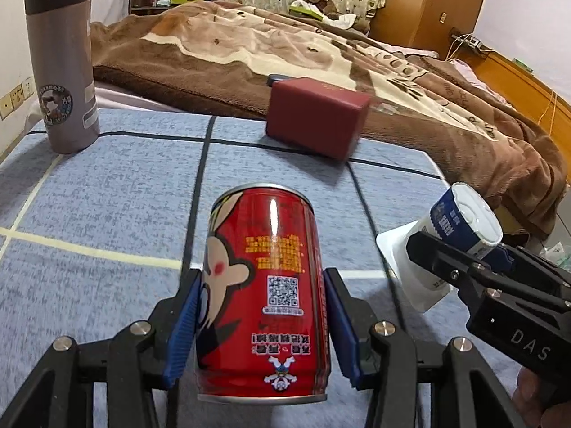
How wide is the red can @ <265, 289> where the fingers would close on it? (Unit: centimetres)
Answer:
Roughly 4.7 centimetres.
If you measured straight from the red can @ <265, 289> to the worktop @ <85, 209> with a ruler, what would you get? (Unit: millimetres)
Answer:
roughly 190 millimetres
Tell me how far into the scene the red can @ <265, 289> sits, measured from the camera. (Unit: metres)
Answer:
Close to 0.090 metres.
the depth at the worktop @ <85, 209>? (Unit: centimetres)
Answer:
Somewhere near 20.2 centimetres.
